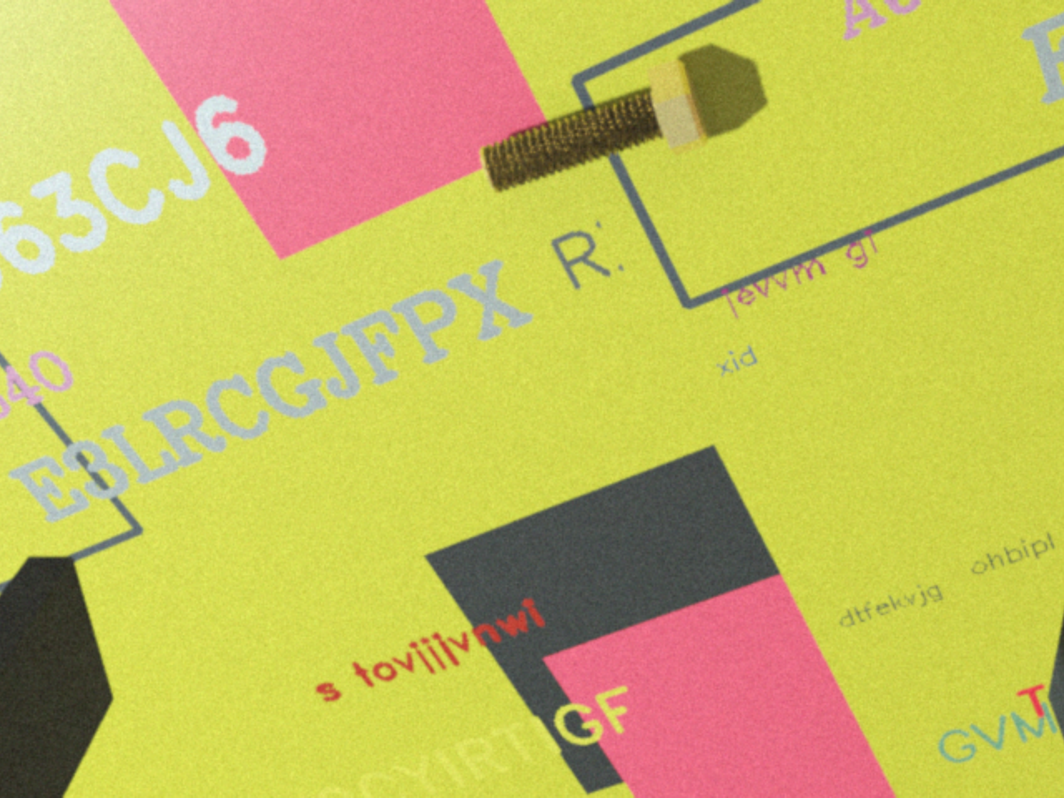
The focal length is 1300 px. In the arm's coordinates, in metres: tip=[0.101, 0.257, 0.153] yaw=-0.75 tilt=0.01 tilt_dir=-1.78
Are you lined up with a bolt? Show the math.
Bolt: pixel (602, 132)
Going straight down, the gripper lands at: (609, 123)
Gap right in the image ≈ -0.001 m
Gap up in the image ≈ -0.001 m
Image right, in the arm's axes = (cos(yaw), sin(yaw)) = (cos(-0.75), sin(-0.75)) = (0.732, -0.682)
Image up, in the arm's axes = (-sin(yaw), cos(yaw)) = (0.682, 0.732)
Move = gap right * image right + gap up * image up = -0.001 * (0.732, -0.682) + (-0.001) * (0.682, 0.732) = (-0.001, 0.000) m
Goal = tip + move = (0.101, 0.257) + (-0.001, 0.000) = (0.100, 0.257) m
Length of the move = sqrt((-0.001)^2 + 0.000^2) = 0.001 m
Lined up (within 0.02 m)? 0.001 < 0.02, so yes
